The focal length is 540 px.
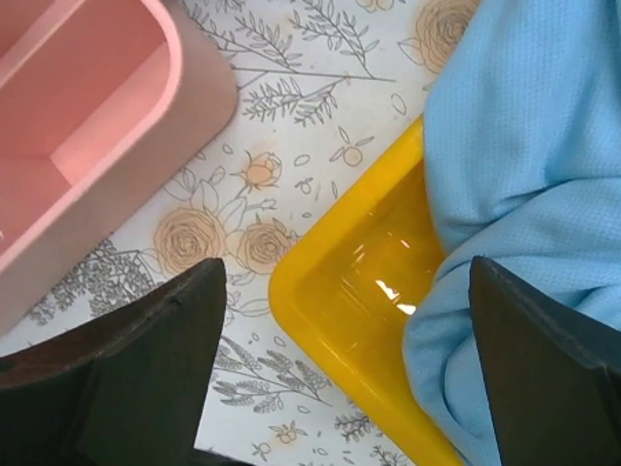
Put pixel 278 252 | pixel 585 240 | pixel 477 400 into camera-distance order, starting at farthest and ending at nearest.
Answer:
pixel 278 252 > pixel 477 400 > pixel 585 240

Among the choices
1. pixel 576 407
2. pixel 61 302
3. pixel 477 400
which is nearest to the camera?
pixel 576 407

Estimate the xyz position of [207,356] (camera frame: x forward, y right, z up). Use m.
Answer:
(0.135, -0.025, -0.030)

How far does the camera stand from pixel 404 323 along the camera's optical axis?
10.22 inches

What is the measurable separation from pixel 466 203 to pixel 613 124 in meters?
0.058

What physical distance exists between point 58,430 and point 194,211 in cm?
22.2

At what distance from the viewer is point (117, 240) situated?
299mm

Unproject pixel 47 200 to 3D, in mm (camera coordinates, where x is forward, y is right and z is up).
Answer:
(275, -129, 16)

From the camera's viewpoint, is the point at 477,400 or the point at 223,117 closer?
the point at 477,400

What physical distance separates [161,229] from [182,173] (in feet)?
0.106

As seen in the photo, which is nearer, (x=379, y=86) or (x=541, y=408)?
(x=541, y=408)

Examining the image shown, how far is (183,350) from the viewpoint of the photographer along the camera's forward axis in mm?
117

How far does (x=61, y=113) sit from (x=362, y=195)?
16.8cm

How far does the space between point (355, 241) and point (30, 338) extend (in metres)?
0.202

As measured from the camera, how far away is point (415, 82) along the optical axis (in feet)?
0.830

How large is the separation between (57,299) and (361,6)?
0.228 meters

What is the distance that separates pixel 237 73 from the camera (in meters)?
0.274

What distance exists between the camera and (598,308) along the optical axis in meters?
0.179

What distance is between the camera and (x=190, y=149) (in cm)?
26.1

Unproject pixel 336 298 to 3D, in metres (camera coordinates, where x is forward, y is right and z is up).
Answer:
(0.247, 0.012, -0.029)

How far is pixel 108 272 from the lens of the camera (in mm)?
303

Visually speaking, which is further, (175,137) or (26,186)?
(26,186)

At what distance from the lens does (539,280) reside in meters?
0.185
